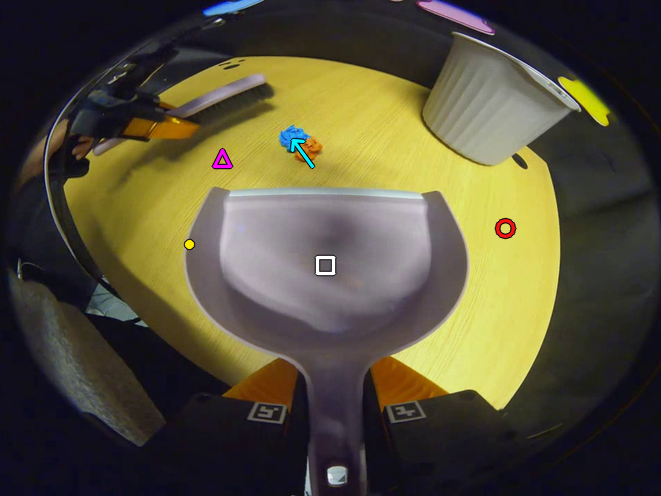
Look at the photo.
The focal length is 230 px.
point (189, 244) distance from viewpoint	143 mm
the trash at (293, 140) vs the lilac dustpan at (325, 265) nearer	the lilac dustpan
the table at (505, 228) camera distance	246 mm
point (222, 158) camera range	255 mm
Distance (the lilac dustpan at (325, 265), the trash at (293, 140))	187 mm
